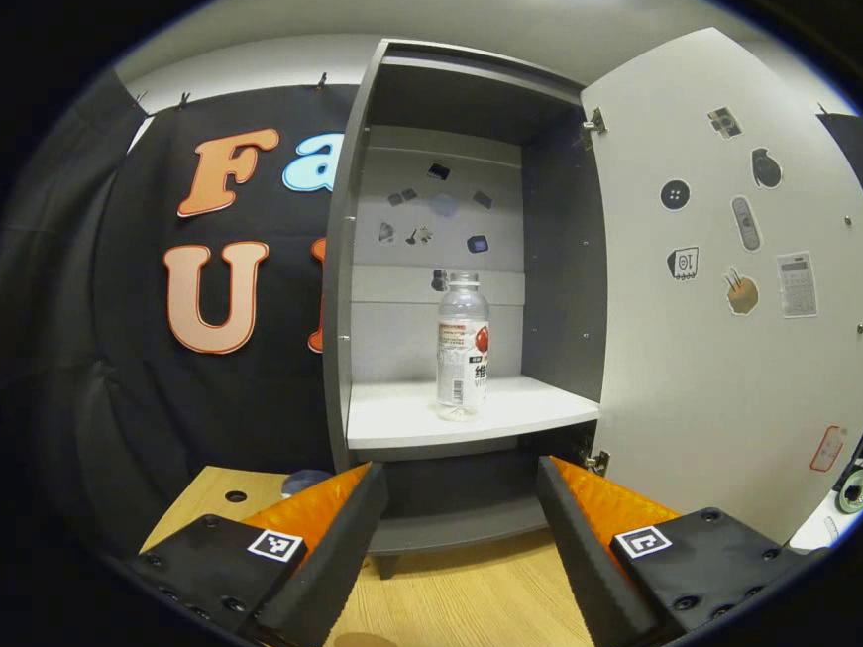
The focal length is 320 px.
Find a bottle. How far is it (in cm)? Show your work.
Position in the image: (466, 309)
Endpoints: (438, 345), (488, 346)
Size in the image = sqrt((488 - 438)^2 + (346 - 345)^2) = 50 px
Real size ≈ 5.9 cm
Distance from the camera = focal length * real size / size in the image = 320 * 5.9 / 50 = 37.8 cm
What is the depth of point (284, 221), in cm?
63.3
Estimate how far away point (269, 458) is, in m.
0.64
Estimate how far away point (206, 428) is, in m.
0.60
